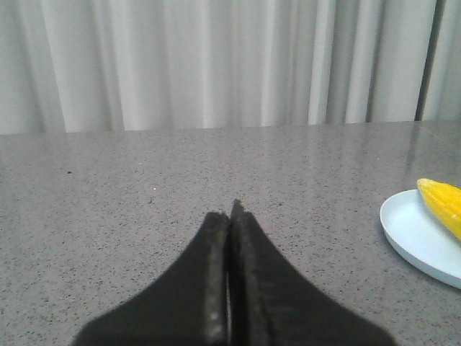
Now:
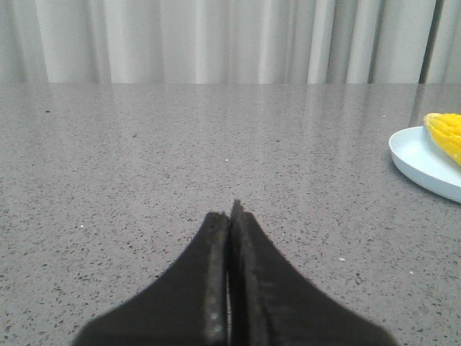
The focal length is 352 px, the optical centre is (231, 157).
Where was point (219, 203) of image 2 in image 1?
hidden
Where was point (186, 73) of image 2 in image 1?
[194, 119]
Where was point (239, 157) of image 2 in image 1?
hidden
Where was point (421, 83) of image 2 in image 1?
[417, 120]
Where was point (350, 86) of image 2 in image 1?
[349, 126]
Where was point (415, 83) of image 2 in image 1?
[412, 121]
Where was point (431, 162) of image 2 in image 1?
[421, 230]
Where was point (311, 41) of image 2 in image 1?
[310, 84]
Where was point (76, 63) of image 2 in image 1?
[91, 115]
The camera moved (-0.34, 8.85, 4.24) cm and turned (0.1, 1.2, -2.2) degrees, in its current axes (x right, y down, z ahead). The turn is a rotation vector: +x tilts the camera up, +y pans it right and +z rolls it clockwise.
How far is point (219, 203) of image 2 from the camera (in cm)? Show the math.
Same point in image 1: hidden, so can't triangulate
Depth ~ 30.1 cm
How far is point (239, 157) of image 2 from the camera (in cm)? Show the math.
Same point in image 1: hidden, so can't triangulate
Depth ~ 39.0 cm
